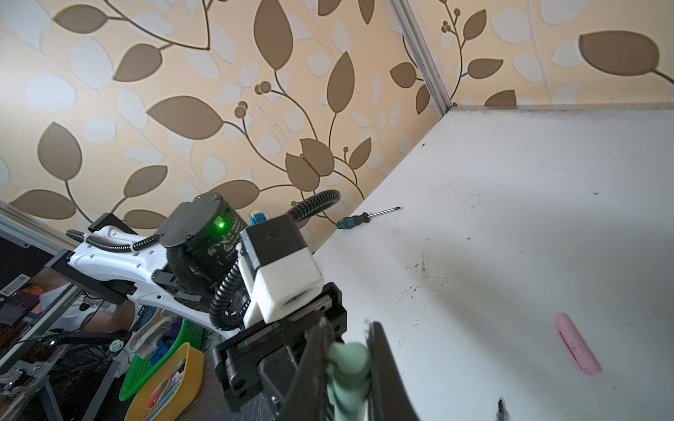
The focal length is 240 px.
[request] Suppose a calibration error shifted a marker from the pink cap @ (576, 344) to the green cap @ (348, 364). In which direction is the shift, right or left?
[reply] left
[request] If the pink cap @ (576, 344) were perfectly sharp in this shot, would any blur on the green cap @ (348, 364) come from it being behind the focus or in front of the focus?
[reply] in front of the focus
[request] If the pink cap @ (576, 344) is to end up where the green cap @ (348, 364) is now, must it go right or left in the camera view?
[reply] left
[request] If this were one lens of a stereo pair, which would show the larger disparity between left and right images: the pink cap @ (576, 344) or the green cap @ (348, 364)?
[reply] the green cap
